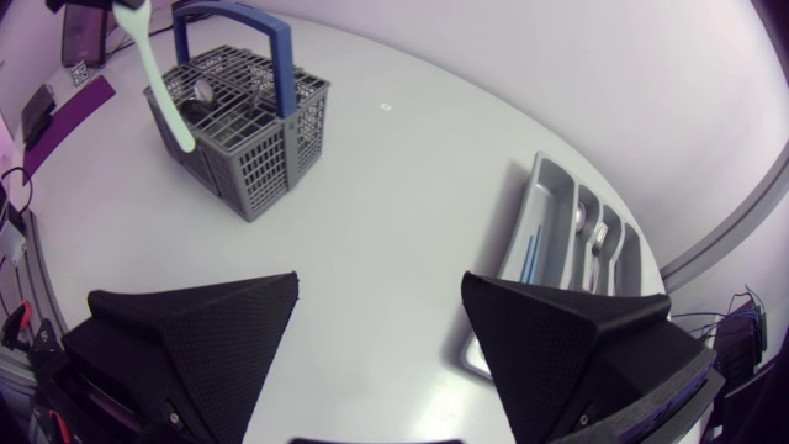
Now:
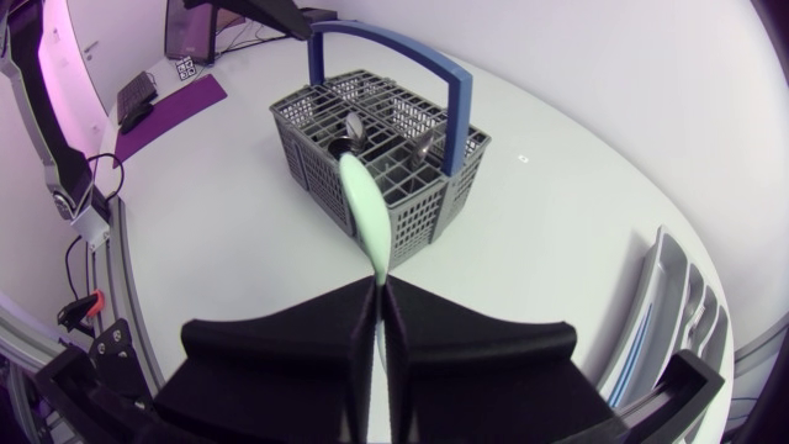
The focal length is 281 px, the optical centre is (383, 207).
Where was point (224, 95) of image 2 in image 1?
[113, 93]
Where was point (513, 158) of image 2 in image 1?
[375, 108]
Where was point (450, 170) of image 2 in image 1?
[283, 112]
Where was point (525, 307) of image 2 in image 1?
[392, 237]
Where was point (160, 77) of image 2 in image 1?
[58, 86]
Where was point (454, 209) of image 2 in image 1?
[309, 154]
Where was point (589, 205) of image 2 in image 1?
[457, 141]
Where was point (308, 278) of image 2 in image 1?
[187, 240]
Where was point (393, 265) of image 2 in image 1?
[254, 215]
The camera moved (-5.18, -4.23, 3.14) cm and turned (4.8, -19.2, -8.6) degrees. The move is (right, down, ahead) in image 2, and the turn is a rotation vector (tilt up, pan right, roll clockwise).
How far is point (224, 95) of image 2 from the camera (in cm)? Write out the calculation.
Same point in image 1: (113, 93)
Lens distortion: too large to triangulate
Depth by eye ≈ 57.1 cm
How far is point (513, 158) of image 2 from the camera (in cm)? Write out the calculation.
Same point in image 1: (375, 108)
Lens distortion: too large to triangulate
Depth by eye ≈ 43.3 cm
